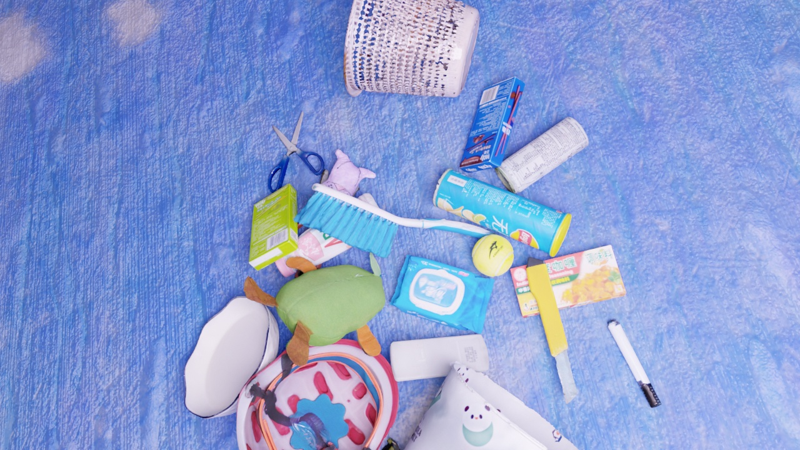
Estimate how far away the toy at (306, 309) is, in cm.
87.4
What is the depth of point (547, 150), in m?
0.903
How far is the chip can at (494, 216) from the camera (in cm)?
91.6
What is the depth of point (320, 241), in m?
0.940
